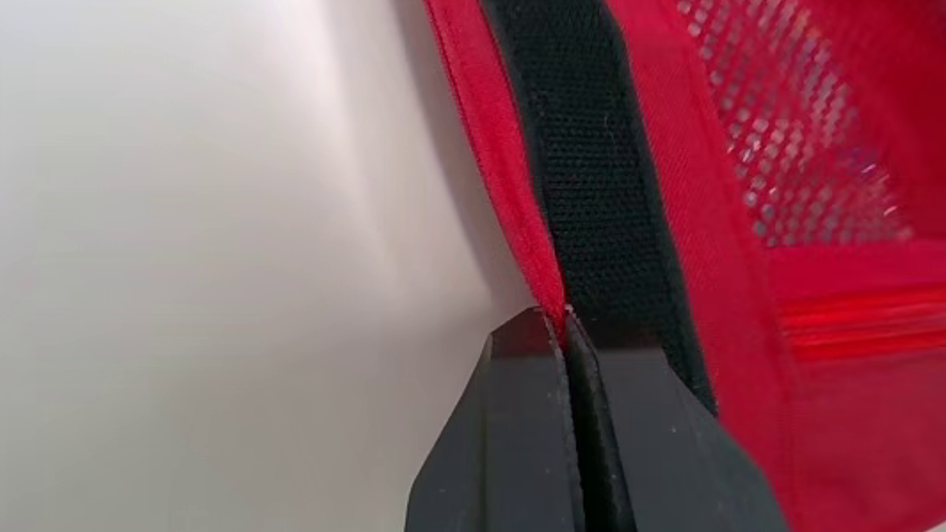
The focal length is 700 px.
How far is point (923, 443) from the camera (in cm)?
13.1
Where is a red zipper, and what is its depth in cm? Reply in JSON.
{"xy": [911, 319], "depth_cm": 14.0}
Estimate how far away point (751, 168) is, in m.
0.133
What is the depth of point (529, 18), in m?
0.114
